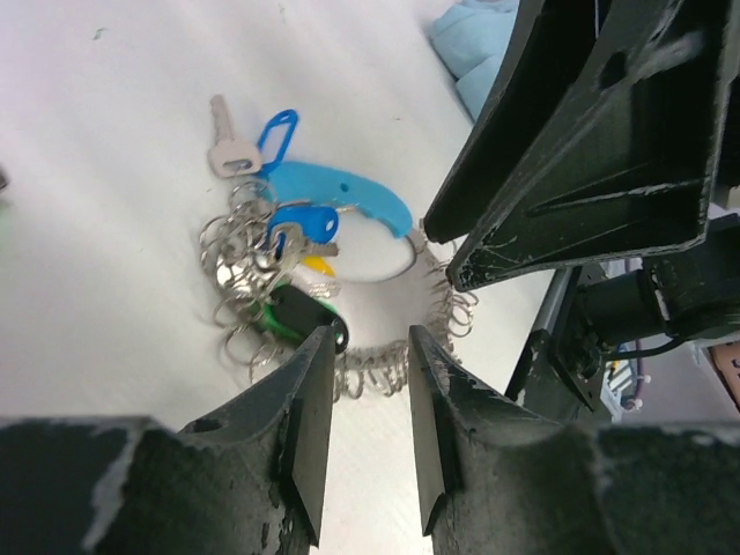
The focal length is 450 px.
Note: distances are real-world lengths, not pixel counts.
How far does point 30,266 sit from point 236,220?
8.6 centimetres

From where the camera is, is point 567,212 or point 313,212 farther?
point 313,212

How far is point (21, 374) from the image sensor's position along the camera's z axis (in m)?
0.148

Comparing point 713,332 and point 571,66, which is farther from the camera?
point 713,332

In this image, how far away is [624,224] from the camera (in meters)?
0.151

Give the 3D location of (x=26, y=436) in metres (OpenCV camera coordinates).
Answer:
(-0.026, 0.012, 0.033)

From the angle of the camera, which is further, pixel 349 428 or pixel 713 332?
pixel 713 332

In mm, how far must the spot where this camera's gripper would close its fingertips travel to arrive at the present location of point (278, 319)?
72

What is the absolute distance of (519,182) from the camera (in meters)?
0.138

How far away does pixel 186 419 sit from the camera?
0.177 metres

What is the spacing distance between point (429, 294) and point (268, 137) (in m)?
0.143

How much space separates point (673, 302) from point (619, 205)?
0.267 meters

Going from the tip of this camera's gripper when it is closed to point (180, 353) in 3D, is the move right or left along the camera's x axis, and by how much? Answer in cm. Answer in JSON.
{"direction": "left", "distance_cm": 7.8}

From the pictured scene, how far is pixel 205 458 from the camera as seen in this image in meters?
0.041

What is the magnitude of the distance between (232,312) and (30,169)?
3.74 inches

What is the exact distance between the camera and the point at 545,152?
13.2 centimetres

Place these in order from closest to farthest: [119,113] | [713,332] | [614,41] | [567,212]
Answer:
[614,41] → [567,212] → [119,113] → [713,332]

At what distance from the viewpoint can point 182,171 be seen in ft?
0.703

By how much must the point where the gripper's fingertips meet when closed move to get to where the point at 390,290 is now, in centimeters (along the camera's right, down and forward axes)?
(1.0, -1.0, 13.3)

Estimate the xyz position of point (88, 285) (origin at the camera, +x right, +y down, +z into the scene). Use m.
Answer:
(-0.110, 0.003, 0.170)

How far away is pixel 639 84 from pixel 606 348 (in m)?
0.359

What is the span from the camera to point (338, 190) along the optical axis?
272mm

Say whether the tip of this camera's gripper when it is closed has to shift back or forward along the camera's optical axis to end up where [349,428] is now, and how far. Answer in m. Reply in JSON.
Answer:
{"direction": "forward", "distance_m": 0.077}

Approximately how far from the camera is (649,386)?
51.0 centimetres

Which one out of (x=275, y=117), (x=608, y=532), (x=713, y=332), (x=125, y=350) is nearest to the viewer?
(x=608, y=532)

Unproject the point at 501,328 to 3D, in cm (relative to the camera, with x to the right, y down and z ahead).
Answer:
(9.7, 4.1, 35.2)

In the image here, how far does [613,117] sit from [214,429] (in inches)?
5.13
